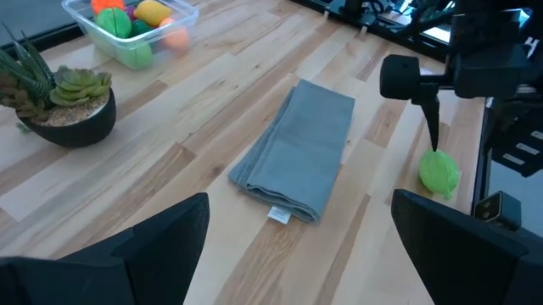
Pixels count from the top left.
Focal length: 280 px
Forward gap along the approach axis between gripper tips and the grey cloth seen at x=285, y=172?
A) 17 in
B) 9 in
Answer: B
